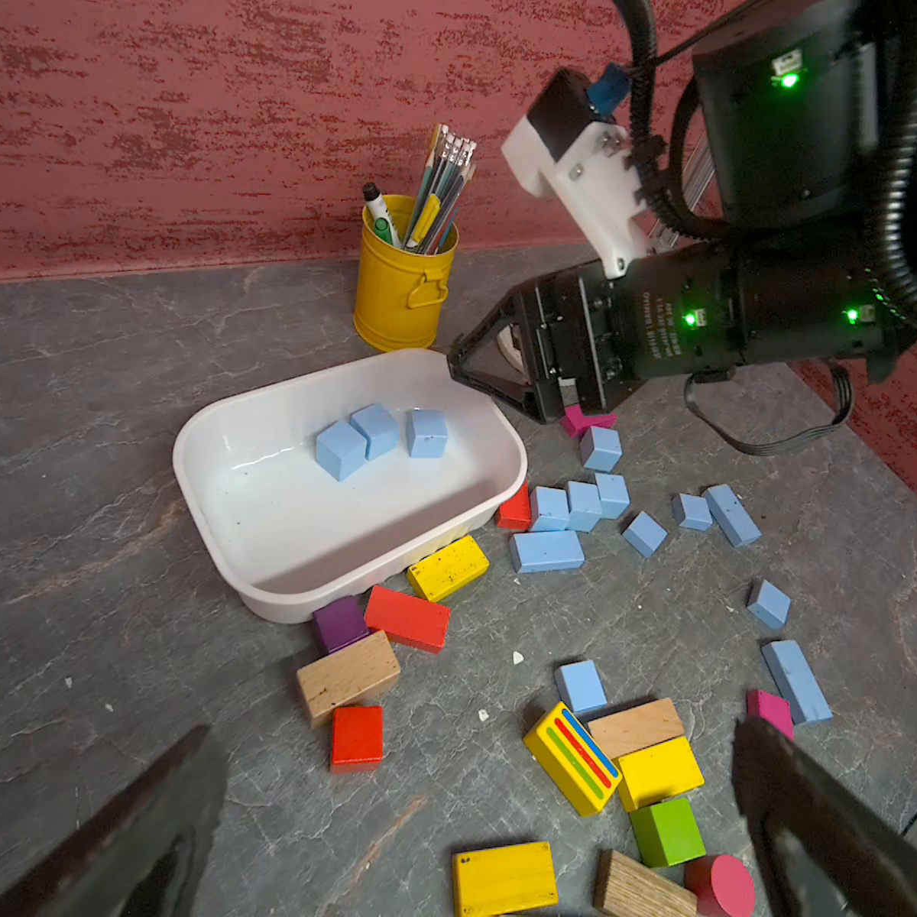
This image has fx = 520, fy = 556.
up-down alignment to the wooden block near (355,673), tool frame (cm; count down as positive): 17.7
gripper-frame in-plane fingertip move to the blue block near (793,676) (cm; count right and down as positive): [26.4, 26.2]
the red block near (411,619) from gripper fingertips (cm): 28.9
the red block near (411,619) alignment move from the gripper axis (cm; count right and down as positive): [-4.9, 18.1]
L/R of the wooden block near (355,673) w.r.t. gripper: left
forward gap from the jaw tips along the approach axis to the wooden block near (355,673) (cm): 17.2
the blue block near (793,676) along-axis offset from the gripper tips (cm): 24.4
